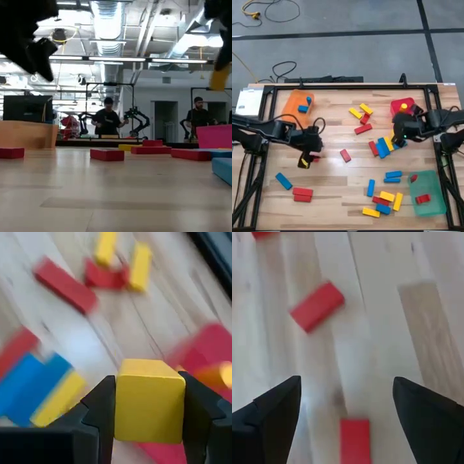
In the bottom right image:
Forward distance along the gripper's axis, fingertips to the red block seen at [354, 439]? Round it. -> ~7cm.
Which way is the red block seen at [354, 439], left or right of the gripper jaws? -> Right.
